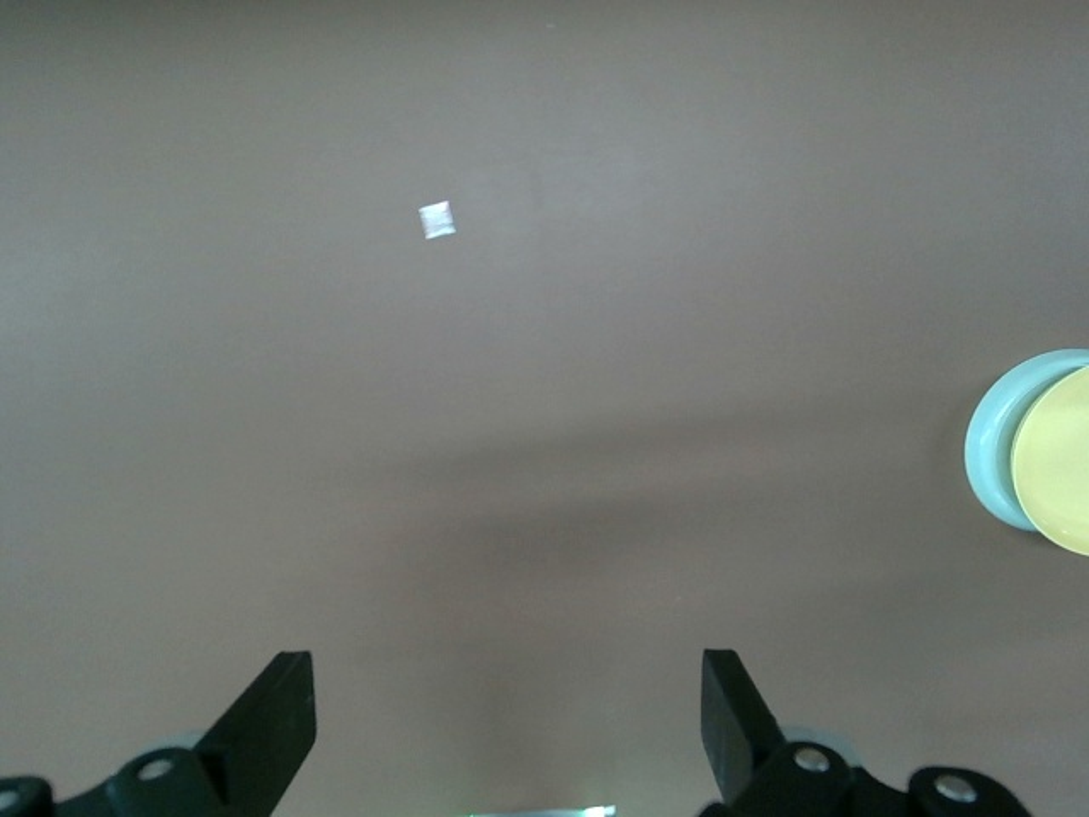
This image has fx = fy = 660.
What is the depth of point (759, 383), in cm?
62.9
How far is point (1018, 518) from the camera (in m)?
0.627
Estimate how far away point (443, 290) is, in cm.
62.2
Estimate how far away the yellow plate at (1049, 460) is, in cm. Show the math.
Real size ~ 13.4 cm
Opposite edges: (1049, 390), (1049, 538)
Size in pixels = 538 - 390 = 148 px
Distance from the camera = focal length * real size / size in pixels = 660 * 13.4 / 148 = 59.8 cm
